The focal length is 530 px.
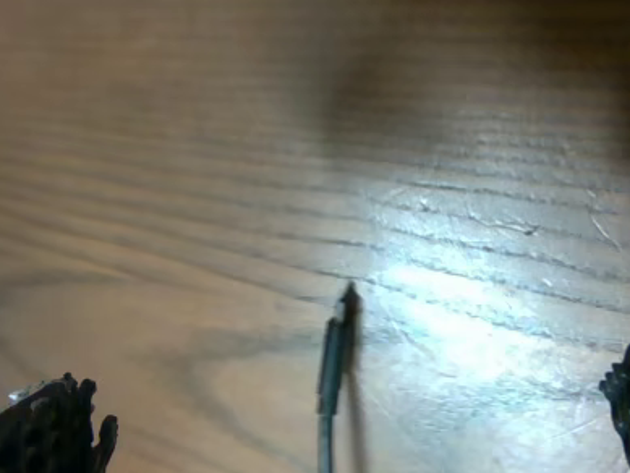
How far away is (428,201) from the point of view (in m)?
0.142

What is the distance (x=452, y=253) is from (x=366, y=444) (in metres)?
0.078

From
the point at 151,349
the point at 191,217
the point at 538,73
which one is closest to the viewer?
the point at 538,73

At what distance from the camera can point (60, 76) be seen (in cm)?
17.9

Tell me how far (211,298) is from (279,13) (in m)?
0.097

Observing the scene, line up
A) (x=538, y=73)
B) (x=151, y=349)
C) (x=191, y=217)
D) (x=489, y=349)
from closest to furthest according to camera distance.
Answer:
1. (x=538, y=73)
2. (x=489, y=349)
3. (x=191, y=217)
4. (x=151, y=349)

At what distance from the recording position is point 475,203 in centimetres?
13.7

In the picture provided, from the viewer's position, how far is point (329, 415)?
0.177 meters

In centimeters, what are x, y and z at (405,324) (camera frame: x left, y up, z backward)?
(-2.7, -2.6, -15.8)

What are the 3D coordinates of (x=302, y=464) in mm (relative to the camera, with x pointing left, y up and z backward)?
(5, -84, -196)

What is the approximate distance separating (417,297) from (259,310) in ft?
0.180

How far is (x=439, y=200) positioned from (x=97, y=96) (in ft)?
0.384

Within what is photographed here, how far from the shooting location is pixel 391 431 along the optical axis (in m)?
0.174

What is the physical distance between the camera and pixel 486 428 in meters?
0.159

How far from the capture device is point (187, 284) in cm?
18.8

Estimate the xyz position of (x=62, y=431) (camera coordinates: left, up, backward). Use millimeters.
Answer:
(42, -33, -90)

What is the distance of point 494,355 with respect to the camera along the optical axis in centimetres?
15.0

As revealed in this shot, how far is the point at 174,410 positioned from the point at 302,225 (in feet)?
0.344

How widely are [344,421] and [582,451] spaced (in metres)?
0.074

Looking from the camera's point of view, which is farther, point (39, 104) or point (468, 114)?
point (39, 104)

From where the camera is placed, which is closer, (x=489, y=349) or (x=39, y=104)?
(x=489, y=349)

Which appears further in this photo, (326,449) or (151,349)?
(151,349)

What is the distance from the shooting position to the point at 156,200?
180 millimetres
